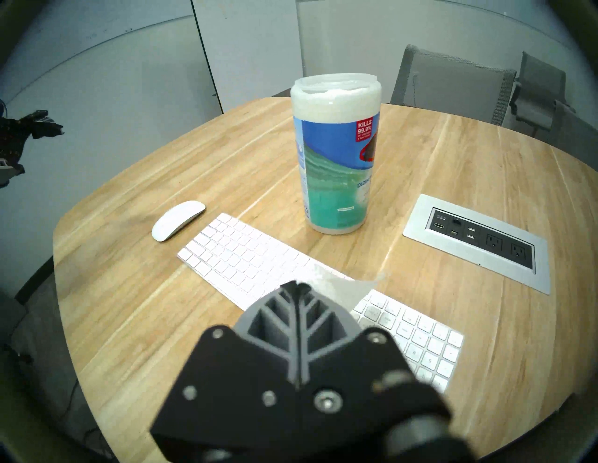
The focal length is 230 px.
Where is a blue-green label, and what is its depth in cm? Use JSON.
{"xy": [335, 153], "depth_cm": 26.0}
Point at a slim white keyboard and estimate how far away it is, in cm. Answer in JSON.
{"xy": [241, 261], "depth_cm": 34.5}
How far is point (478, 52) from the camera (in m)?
1.473
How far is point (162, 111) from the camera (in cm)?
167.2
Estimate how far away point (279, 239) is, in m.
0.376
